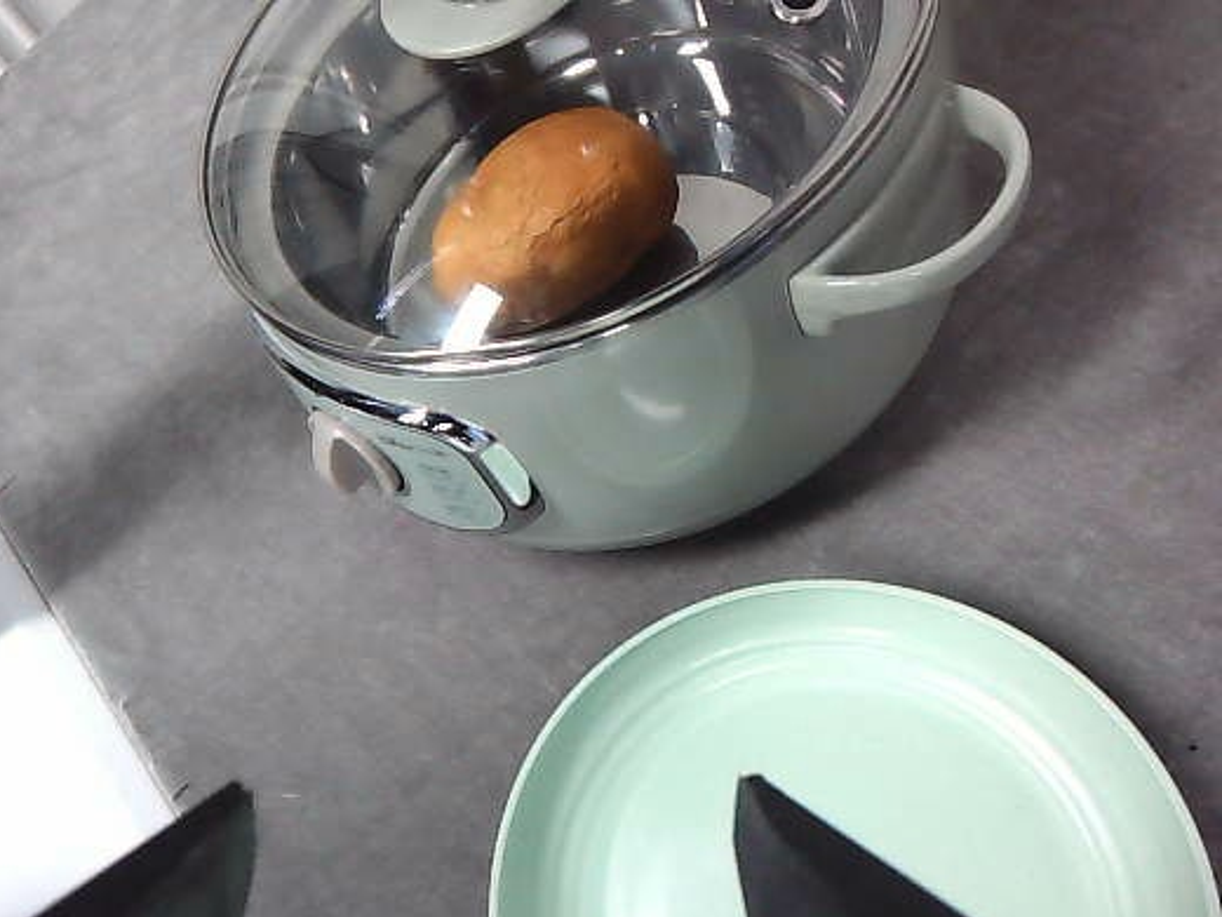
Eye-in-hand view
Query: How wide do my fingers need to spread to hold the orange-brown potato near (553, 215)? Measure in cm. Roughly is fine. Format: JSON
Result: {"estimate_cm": 7}
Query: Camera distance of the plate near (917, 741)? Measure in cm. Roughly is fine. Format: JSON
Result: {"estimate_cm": 33}
